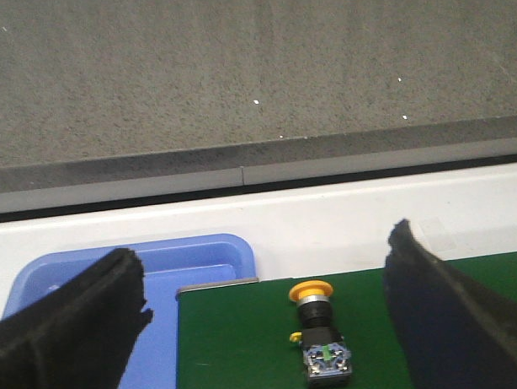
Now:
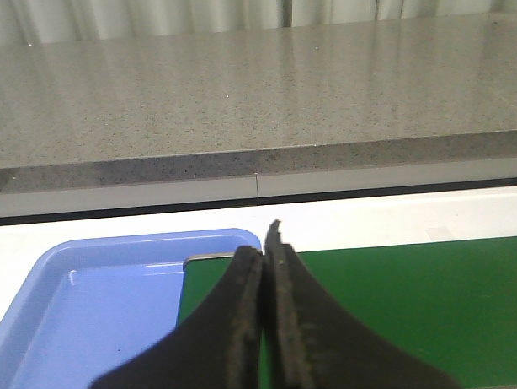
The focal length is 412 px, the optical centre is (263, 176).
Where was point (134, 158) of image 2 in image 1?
[105, 158]
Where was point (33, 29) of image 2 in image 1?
out of view
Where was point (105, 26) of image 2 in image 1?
out of view
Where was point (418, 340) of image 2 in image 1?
hidden
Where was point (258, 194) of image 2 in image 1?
[243, 183]
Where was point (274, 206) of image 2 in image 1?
[261, 195]
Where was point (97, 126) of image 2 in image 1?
[55, 109]
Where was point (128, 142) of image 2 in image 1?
[95, 133]
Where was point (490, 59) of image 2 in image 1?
[488, 11]
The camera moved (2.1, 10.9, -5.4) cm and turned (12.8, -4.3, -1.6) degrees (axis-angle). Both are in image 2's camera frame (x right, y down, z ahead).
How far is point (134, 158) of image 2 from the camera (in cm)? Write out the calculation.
In image 1: (105, 158)
Lens distortion: small
Without the rotation = (105, 158) rotated by (-12.8, 4.3, 1.6) degrees = (137, 246)
Disparity in y = 246 - 158 = 88 px
Pixels from centre = 246 - 176 = 70 px
Depth = (focal length * move down - pixels from centre * move ahead) / disparity = (412 * 10.9 - 70 * (-5.4)) / 88 = (4490.8 - (-378)) / 88 = 4868.8 / 88 = 55.3 cm
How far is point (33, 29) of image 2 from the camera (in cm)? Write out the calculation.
In image 1: out of view, so can't triangulate
Depth by eye ~ 106.4 cm
